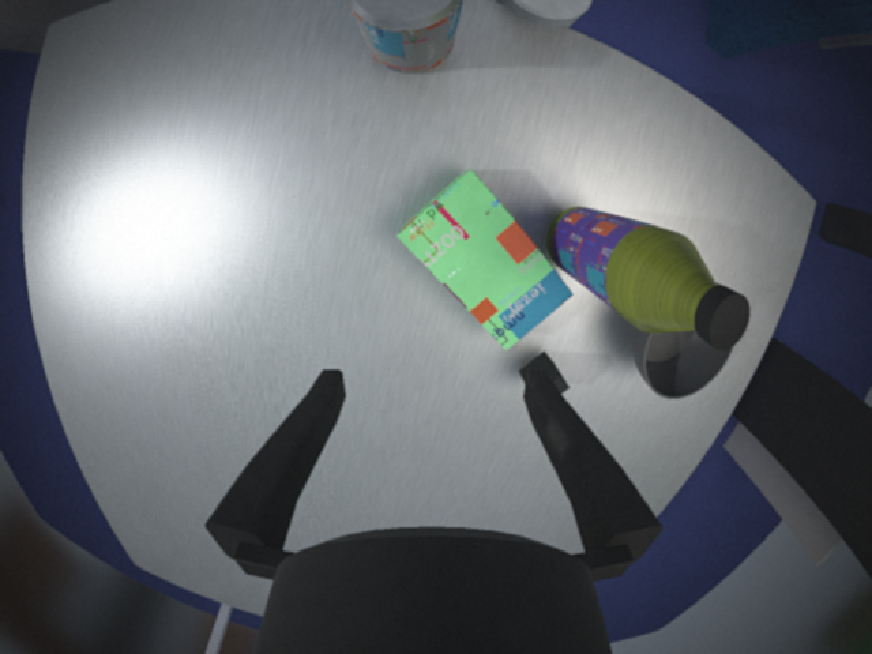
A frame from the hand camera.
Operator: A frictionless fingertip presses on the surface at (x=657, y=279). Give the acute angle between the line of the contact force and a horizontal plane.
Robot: Approximately 26 degrees
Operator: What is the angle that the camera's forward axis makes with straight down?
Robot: Approximately 23 degrees
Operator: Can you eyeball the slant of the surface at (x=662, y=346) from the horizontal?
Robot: Approximately 0 degrees
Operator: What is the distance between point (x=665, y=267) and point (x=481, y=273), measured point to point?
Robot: Approximately 149 mm
